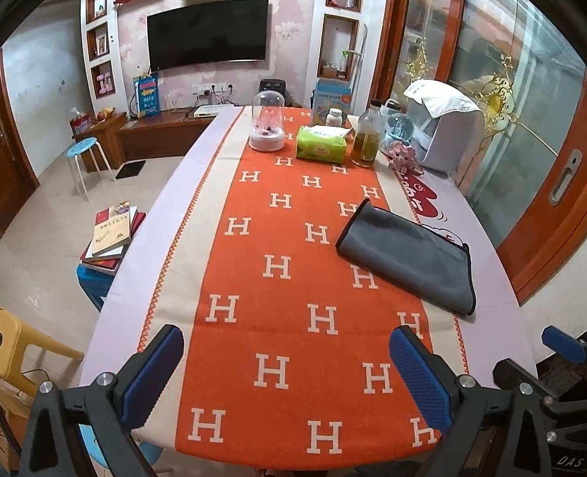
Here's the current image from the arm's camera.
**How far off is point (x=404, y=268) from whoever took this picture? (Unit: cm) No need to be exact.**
roughly 41 centimetres

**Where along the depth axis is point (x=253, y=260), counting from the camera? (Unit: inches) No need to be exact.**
roughly 16 inches

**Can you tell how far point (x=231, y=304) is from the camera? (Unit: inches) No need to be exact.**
roughly 14 inches

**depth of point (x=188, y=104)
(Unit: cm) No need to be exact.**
roughly 206 centimetres

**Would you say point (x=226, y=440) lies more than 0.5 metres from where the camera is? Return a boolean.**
false

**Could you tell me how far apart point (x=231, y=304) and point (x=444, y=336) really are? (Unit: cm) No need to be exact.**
roughly 36 centimetres

